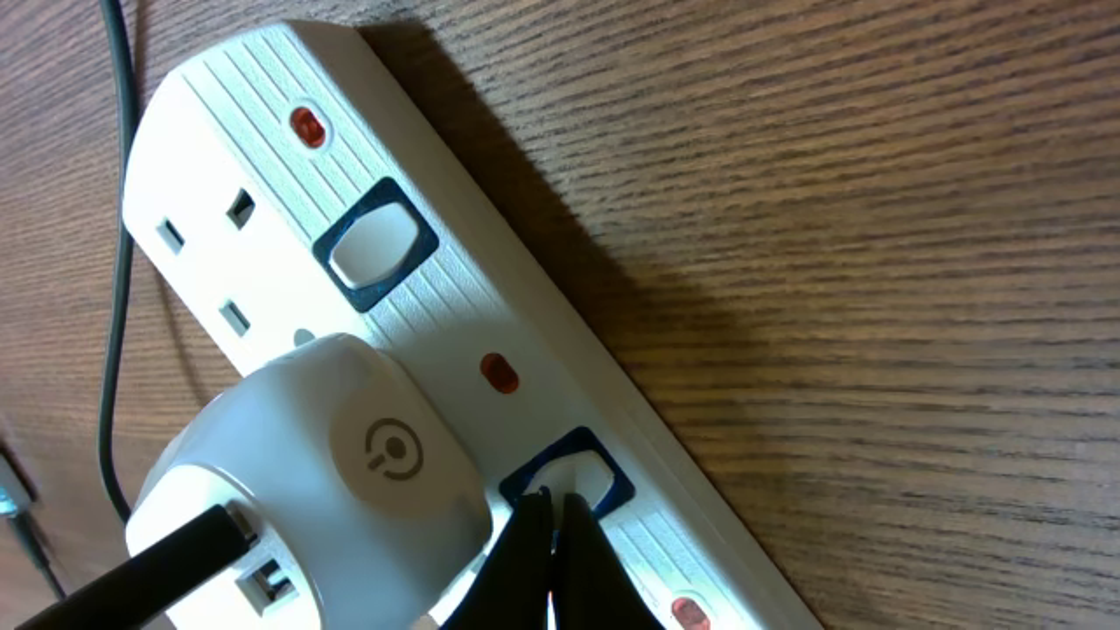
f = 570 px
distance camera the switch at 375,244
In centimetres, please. approximately 10 centimetres
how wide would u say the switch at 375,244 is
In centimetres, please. approximately 1 centimetre
